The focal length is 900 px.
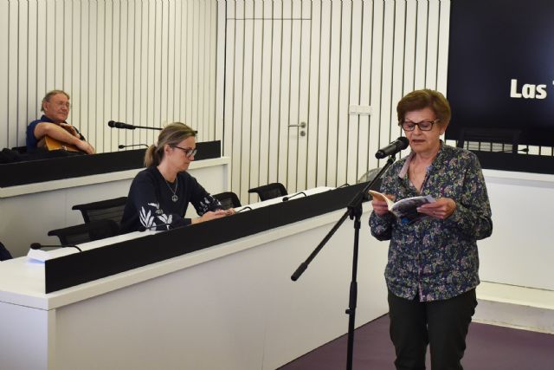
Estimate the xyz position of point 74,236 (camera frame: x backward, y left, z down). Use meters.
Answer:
(-4.73, 1.07, 0.27)

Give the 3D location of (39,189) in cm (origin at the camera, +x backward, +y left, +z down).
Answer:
(-577, 153, 3)

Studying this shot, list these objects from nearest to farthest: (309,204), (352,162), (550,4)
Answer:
(309,204) < (550,4) < (352,162)

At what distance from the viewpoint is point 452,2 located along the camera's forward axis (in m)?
8.55

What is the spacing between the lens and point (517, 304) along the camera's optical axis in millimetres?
6062

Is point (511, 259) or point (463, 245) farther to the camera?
point (511, 259)

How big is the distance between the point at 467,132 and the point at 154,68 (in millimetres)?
3221

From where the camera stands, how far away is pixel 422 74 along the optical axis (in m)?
8.96

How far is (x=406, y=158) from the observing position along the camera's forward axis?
11.8ft

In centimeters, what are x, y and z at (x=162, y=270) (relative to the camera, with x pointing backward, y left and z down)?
(-400, 51, 38)

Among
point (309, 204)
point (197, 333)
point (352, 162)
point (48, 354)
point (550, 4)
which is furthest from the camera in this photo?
point (352, 162)

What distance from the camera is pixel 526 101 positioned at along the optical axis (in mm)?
8195

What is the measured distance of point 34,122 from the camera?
738 cm

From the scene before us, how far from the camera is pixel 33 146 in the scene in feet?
24.2

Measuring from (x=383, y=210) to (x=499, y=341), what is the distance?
8.76 ft

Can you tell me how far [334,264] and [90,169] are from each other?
6.20 feet

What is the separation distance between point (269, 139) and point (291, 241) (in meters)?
4.89

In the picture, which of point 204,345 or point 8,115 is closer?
point 204,345

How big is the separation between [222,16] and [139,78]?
154cm

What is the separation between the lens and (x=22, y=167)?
568cm

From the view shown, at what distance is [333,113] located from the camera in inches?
375

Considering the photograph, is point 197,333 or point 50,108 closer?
point 197,333

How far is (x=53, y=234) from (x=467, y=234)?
230 cm
